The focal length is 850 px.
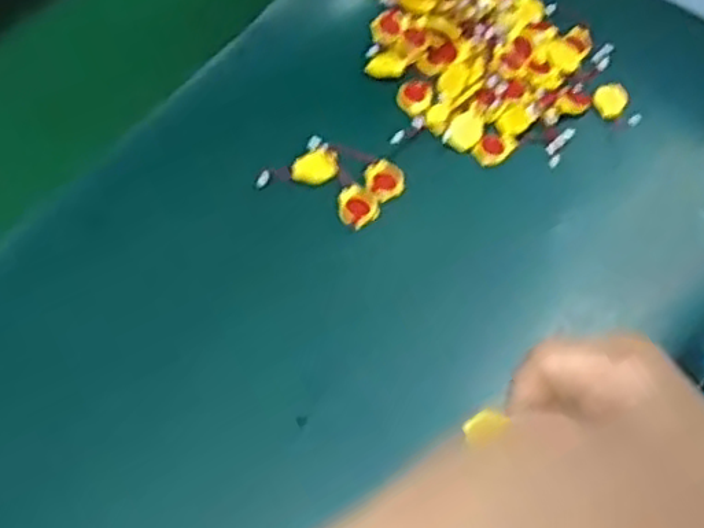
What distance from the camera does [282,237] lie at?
48.2 cm

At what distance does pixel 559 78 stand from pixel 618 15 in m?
0.115

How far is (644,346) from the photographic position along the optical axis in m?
0.383

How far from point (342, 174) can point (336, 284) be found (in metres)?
0.069

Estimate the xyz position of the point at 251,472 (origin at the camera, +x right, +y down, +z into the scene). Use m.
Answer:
(-0.049, 0.106, 0.453)

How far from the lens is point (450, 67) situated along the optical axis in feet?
1.731

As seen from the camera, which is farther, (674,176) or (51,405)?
(674,176)

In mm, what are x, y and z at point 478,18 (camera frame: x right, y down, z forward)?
(83, -161, 541)

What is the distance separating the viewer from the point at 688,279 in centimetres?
46.5

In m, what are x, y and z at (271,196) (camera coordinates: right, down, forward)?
(-0.044, -0.039, 0.491)

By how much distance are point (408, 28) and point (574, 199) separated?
15.6 cm

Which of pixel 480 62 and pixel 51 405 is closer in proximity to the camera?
pixel 51 405

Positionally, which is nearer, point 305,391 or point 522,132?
point 305,391

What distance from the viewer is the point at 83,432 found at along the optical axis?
44.5cm

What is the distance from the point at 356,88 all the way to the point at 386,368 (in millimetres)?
183

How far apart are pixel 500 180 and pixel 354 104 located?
103mm

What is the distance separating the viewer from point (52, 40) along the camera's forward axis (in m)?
0.564

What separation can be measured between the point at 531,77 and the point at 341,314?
19.7 centimetres

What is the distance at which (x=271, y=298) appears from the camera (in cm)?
46.9

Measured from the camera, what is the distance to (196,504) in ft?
1.470

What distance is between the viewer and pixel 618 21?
59.9cm
